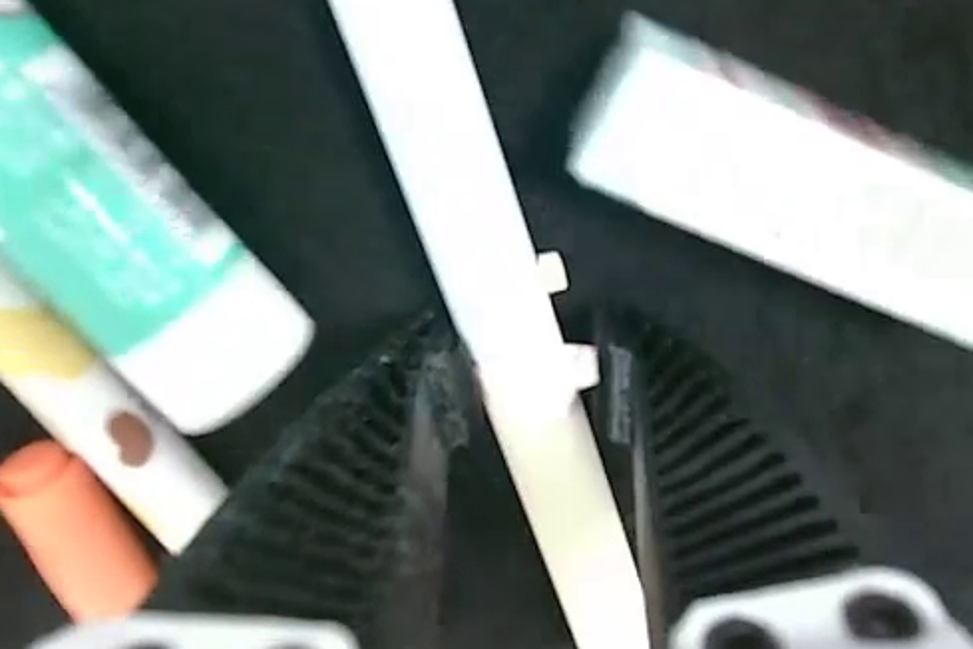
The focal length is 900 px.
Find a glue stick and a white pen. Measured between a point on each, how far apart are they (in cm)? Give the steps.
Glue stick: at (108, 249), depth: about 9.9 cm
White pen: at (396, 48), depth: about 9.8 cm
Gap in the image plane: about 3.8 cm
Depth gap = 9.9 - 9.8 = 0.1 cm
Straight-line distance = sqrt(gap in the image plane^2 + depth gap^2) = sqrt(3.8^2 + 0.1^2) = 3.8 cm
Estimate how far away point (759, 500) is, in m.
0.094
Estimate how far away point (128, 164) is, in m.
0.100
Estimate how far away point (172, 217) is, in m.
0.102
